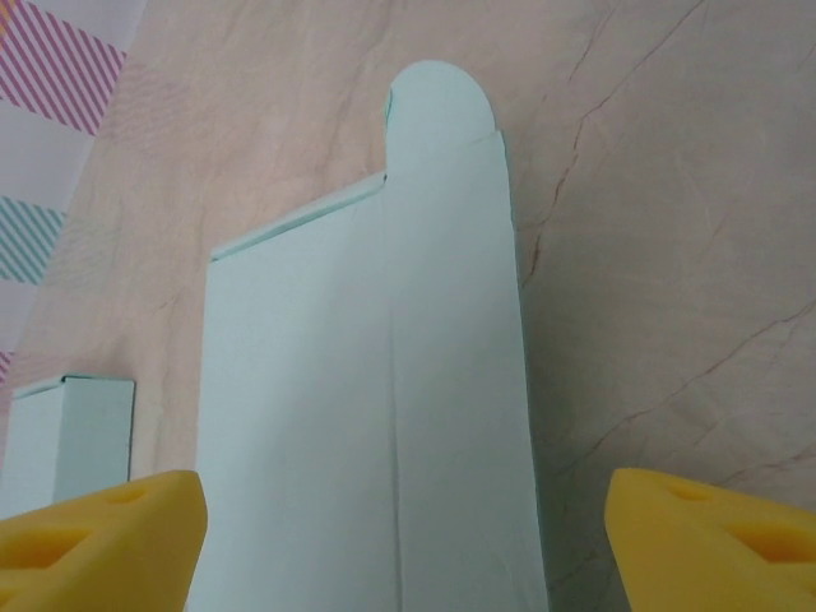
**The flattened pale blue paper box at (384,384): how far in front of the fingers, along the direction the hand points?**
4.8 cm in the pointing direction.

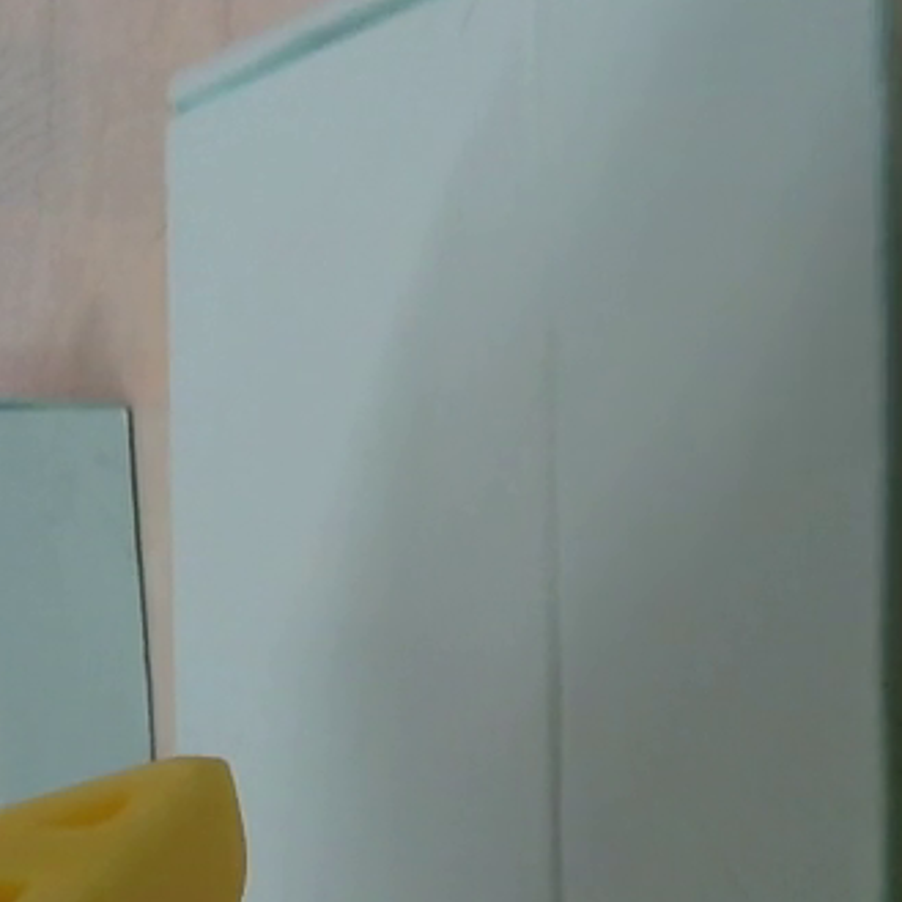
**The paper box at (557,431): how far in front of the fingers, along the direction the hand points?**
3.3 cm in the pointing direction.

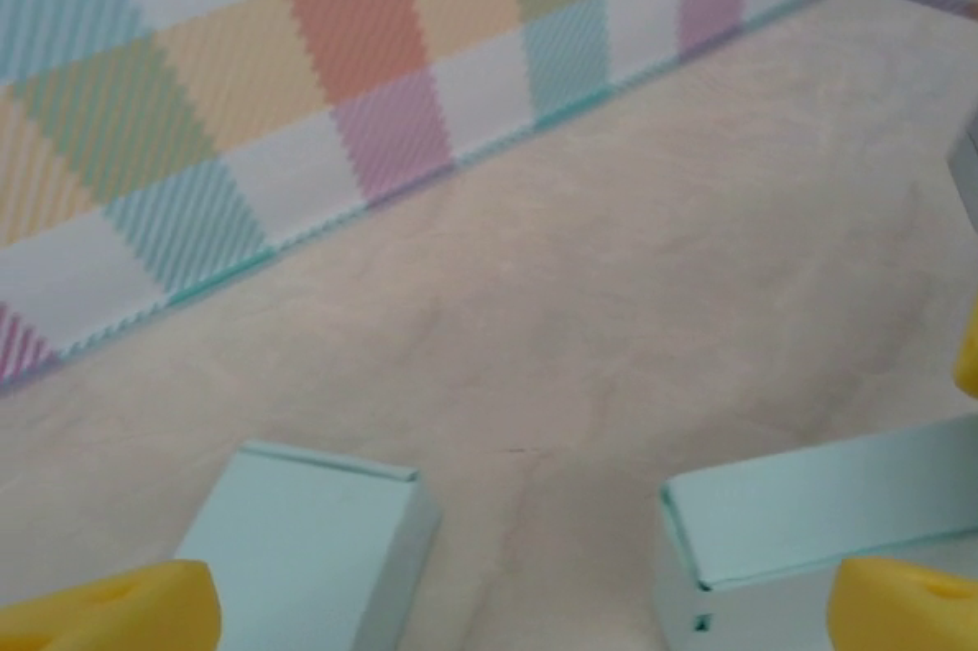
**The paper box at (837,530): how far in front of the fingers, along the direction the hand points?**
9.3 cm in the pointing direction.

